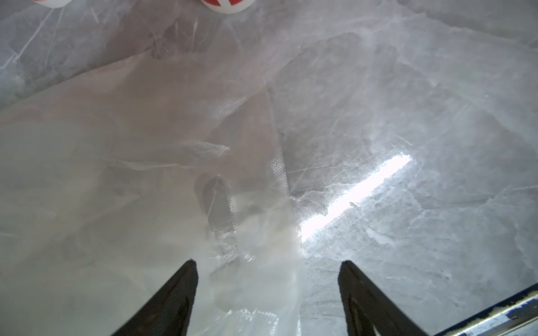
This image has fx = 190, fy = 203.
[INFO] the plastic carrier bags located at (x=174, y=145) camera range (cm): 16.2
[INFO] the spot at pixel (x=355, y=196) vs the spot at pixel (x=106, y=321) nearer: spot at pixel (x=355, y=196)
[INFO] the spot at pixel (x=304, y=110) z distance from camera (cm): 14.4
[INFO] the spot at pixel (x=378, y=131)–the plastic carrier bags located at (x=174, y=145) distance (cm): 16.4
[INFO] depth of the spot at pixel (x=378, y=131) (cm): 14.0
